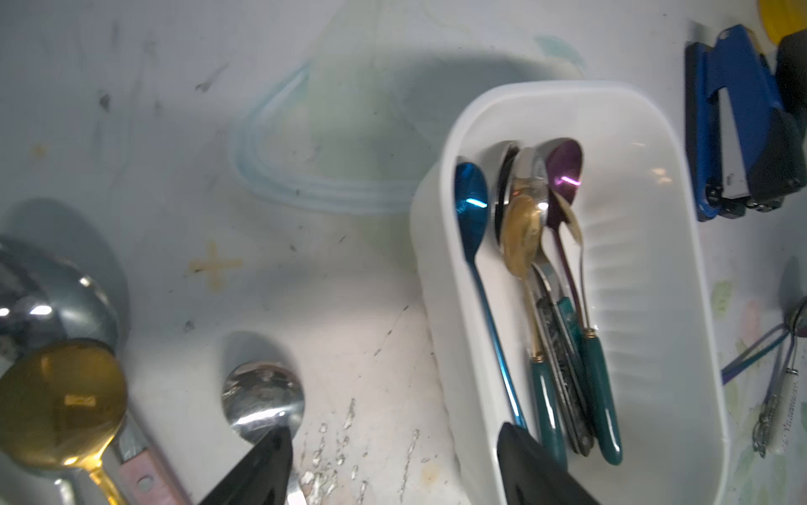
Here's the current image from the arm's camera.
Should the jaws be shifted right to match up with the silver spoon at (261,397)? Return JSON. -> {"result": false}
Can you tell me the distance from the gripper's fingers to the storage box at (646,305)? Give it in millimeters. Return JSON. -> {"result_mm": 195}
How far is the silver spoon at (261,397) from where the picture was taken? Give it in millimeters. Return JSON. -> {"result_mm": 128}
